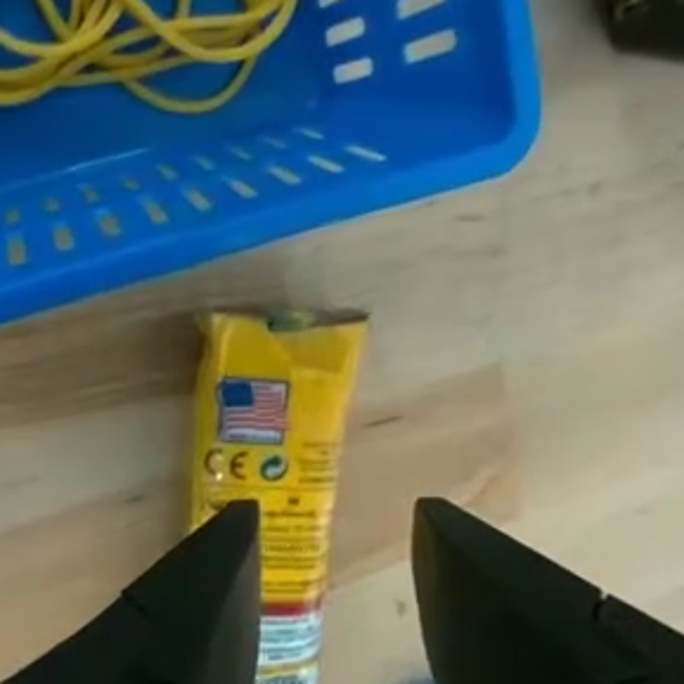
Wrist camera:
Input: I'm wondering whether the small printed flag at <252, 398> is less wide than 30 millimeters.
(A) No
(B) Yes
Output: (B) Yes
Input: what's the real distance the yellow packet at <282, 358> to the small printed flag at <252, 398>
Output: 10 millimeters.
